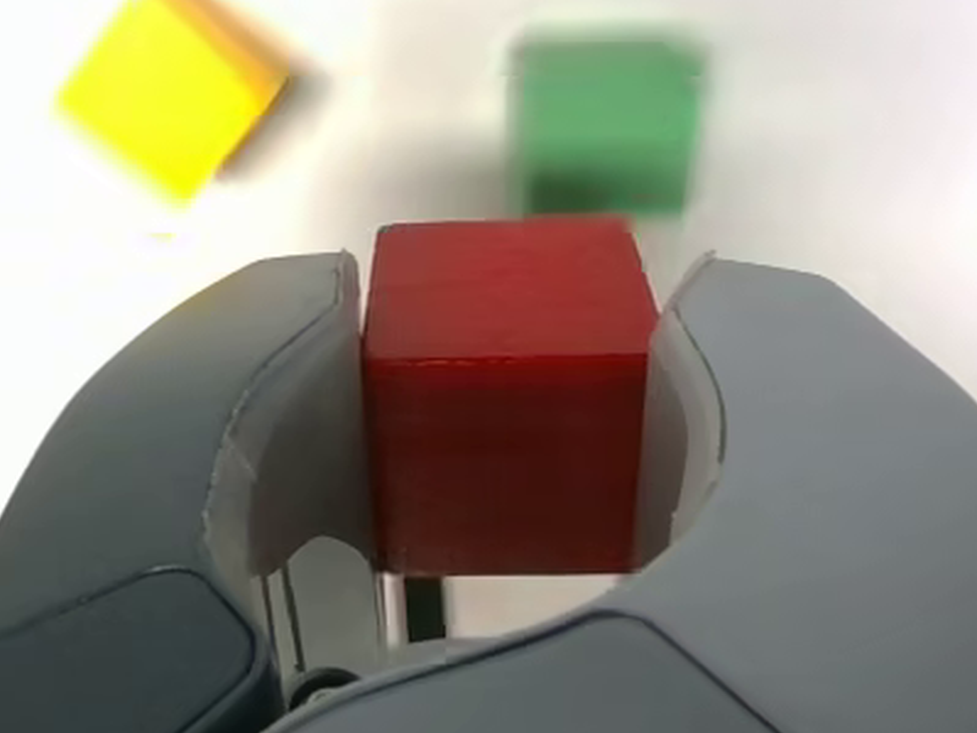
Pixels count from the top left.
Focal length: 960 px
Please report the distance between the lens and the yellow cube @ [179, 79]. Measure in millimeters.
Maybe 223 mm.
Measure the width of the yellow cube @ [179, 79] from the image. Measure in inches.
It measures about 1.6 in.
